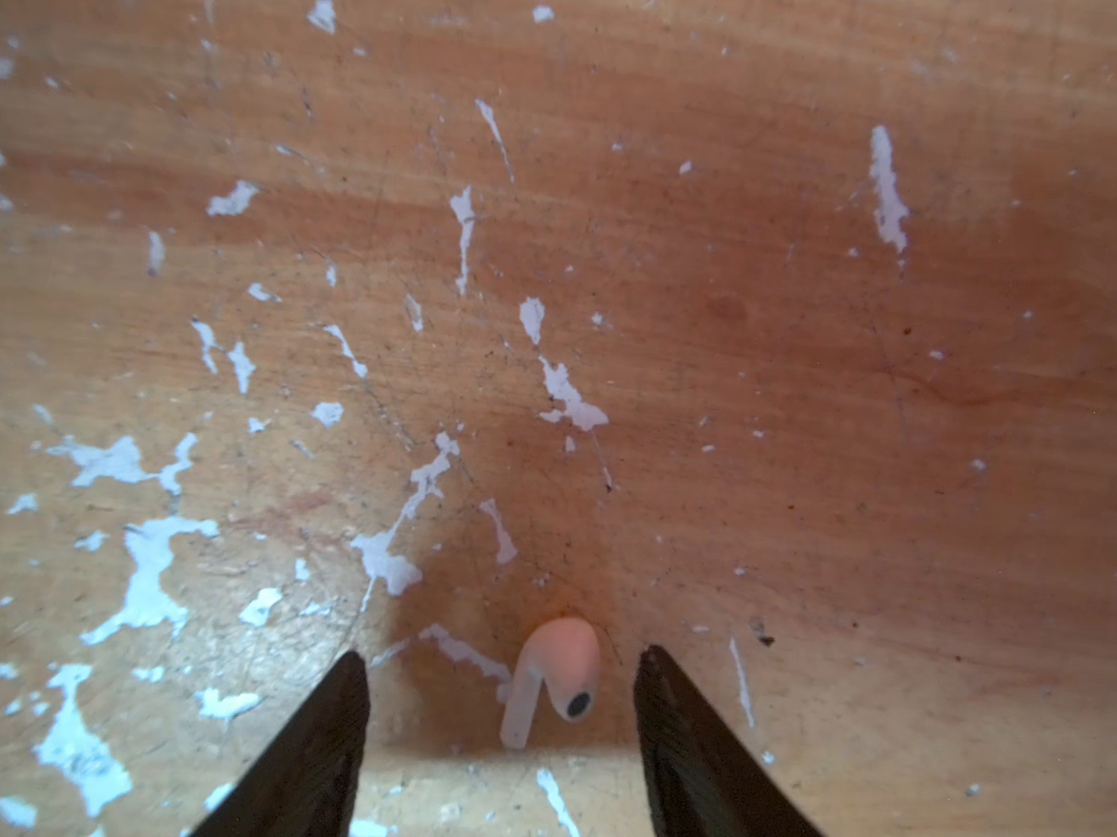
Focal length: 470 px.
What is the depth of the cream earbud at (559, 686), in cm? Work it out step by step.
Real size ≈ 1.9 cm
Edge pixels: (514, 675), (595, 696)
Size in the image = √((595 - 514)² + (696 - 675)²) = 84 px
Depth = focal length · real size / size in the image = 470 · 1.9 / 84 = 10.6 cm
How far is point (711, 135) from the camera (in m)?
0.112
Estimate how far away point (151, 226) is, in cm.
10.6
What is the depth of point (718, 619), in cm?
11.2
